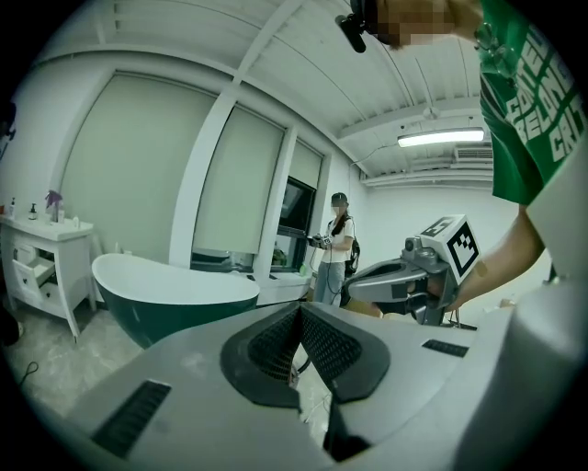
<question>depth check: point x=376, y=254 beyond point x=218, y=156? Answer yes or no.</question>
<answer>yes</answer>
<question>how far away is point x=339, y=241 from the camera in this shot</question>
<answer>1.35 m</answer>
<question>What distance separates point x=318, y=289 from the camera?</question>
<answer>1.49 m</answer>
